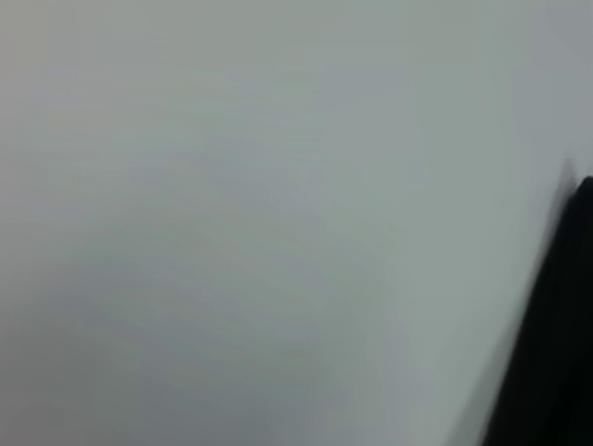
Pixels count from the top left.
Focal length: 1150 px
What's the depth of the point at (x=127, y=411) in this frame in inches? Roughly is fine.
Answer: 6 inches
What's the depth of the point at (x=331, y=220) in this frame in inches? Roughly is fine.
Answer: 8 inches
What's the depth of the point at (x=10, y=167) in this frame in inches? Roughly is fine.
Answer: 5 inches
What's the depth of the point at (x=106, y=184) in this frame in inches? Roughly is fine.
Answer: 6 inches
What's the depth of the point at (x=590, y=316) in this frame in inches? Roughly is fine.
Answer: 12 inches
What's the depth of the point at (x=206, y=157) in this frame in inches? Roughly is fine.
Answer: 7 inches
